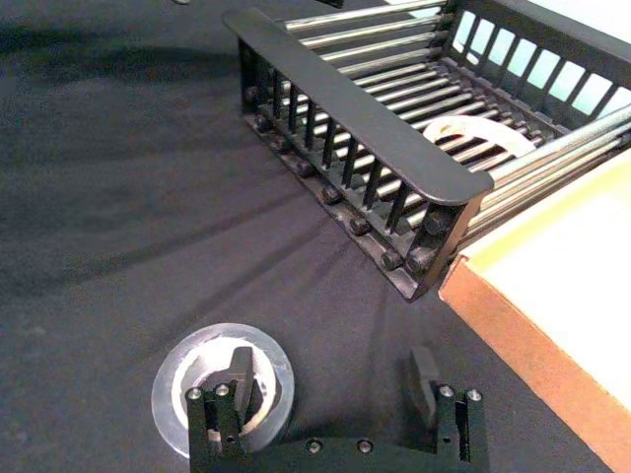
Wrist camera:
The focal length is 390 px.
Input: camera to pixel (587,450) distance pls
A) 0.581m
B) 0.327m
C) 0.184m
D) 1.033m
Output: C
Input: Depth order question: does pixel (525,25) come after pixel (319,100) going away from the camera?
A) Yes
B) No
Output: A
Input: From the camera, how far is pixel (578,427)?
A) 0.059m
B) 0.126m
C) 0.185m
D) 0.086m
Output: C
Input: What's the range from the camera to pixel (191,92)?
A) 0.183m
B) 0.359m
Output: B
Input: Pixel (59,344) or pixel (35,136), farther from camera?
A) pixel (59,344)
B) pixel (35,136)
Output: B
